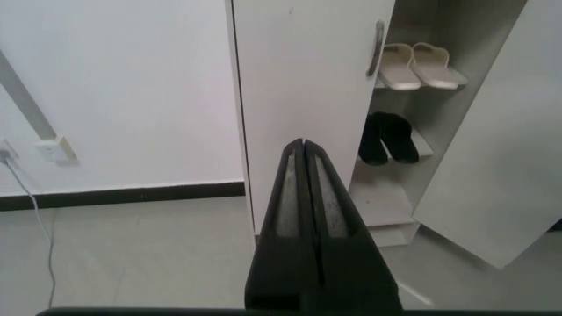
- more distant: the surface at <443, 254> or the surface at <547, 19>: the surface at <443, 254>
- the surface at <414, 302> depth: 36.0 in
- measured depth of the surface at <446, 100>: 30.6 in
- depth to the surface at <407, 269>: 39.6 in
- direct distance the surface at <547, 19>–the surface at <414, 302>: 32.1 in
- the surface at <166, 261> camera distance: 39.7 in
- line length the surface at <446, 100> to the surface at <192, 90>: 28.8 in
